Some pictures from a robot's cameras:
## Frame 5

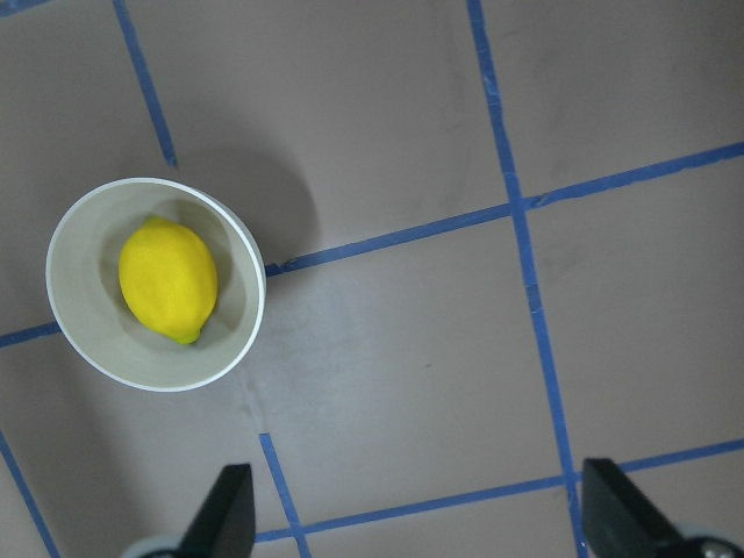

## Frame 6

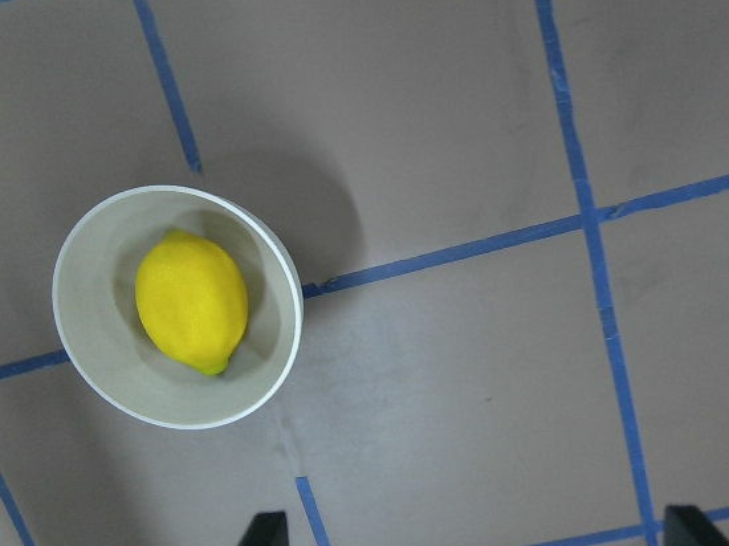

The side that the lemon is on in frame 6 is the left.
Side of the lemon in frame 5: left.
